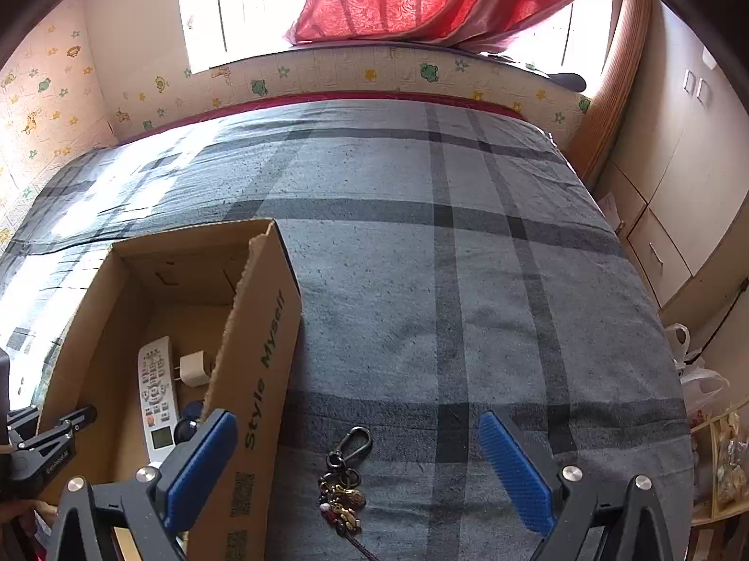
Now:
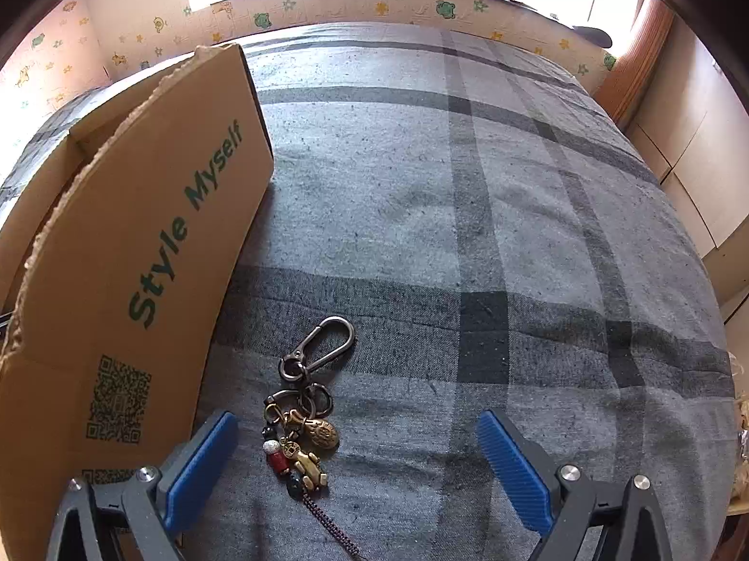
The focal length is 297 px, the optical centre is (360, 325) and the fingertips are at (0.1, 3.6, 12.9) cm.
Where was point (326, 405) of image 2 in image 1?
[357, 480]
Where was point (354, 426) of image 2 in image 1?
[374, 491]
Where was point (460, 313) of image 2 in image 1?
[438, 418]
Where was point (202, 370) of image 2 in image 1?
[274, 461]
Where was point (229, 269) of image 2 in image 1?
[283, 396]
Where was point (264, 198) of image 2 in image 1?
[298, 333]
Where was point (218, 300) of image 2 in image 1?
[280, 417]
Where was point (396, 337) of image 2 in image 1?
[397, 438]
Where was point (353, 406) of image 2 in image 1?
[373, 481]
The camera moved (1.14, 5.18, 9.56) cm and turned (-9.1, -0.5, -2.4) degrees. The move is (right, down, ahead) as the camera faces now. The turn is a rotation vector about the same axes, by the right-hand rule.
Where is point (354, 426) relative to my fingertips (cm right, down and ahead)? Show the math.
In image 1: (374, 491)
Lens distortion: too large to triangulate
Depth by eye ~ 14.0 cm
Right of the camera = (x - centre x) * depth / focal length = (354 - 360) * 14.0 / 297 = -0.3 cm
Down from the camera = (y - centre y) * depth / focal length = (426 - 325) * 14.0 / 297 = 4.8 cm
Offset = (right, down, depth) - fingertips = (-0.3, 4.8, 14.0) - (0.1, 3.6, 12.9) = (-0.4, 1.2, 1.1) cm
If I closed now, would that point be between the fingertips? maybe
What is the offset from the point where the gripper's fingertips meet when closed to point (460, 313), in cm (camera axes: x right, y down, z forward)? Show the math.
In image 1: (438, 418)
Lens distortion: too large to triangulate
Depth by eye ~ 15.9 cm
Right of the camera ~ 5.6 cm
Down from the camera ~ -0.7 cm
Offset = (right, down, depth) - fingertips = (5.6, -0.7, 15.9) - (0.1, 3.6, 12.9) = (5.5, -4.3, 3.0) cm
If I closed now, would that point be between the fingertips? no
